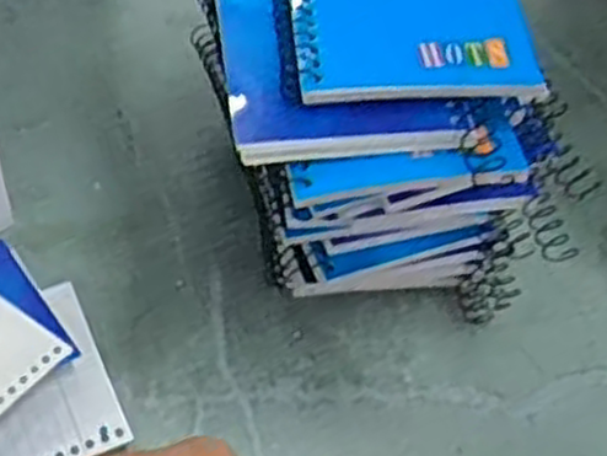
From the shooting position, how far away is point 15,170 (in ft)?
1.466

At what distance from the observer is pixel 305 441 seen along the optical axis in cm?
40.0

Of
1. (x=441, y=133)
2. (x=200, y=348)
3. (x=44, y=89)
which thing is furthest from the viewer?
(x=44, y=89)

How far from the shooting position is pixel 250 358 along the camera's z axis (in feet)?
1.363

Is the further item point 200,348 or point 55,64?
point 55,64

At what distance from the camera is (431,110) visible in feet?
1.052

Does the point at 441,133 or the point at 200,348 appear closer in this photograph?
the point at 441,133

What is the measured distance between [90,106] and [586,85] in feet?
0.886

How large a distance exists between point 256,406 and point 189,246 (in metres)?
0.083

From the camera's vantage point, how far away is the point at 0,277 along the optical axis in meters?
0.411

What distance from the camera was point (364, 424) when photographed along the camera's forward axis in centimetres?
41.0

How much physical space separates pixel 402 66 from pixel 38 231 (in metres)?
0.201

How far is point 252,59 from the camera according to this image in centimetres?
33.3

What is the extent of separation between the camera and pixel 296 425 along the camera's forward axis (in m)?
0.403

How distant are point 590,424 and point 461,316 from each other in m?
0.069

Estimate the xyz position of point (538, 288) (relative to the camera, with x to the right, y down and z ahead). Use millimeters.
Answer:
(107, 27, 450)

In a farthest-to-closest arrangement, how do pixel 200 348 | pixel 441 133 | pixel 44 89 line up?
pixel 44 89 > pixel 200 348 > pixel 441 133

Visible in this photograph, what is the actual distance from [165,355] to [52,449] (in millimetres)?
64

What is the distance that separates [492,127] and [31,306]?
208mm

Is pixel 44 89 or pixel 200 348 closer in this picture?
pixel 200 348

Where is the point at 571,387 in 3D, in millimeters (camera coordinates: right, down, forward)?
(117, 69, 436)

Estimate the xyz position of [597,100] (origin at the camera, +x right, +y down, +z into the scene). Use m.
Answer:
(0.159, -0.070, 0.531)

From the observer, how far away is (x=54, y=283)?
41.4 cm
